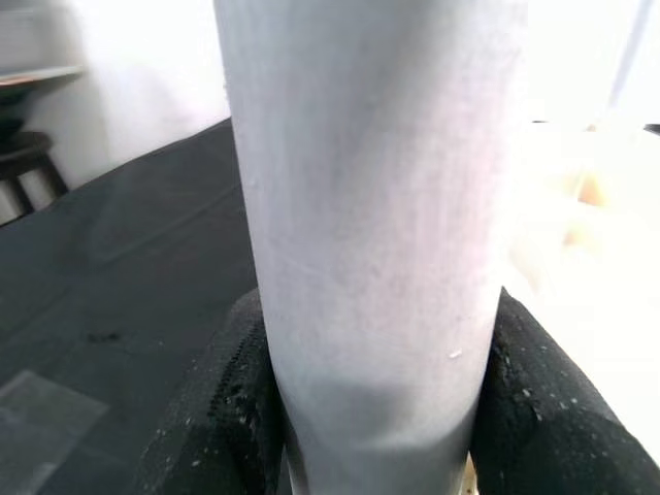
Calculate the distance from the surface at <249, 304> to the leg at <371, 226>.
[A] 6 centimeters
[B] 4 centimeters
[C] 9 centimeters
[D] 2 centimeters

B

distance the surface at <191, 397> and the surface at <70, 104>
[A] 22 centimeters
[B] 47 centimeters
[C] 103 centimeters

C

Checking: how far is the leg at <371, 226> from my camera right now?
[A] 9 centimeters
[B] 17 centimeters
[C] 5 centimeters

C

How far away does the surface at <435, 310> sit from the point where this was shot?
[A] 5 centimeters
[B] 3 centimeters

A

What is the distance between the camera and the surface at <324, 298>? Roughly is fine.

5 centimeters.

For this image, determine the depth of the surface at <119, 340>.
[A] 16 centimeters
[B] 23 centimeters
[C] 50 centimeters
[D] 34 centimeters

B

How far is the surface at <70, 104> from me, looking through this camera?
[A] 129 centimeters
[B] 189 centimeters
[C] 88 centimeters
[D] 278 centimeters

C

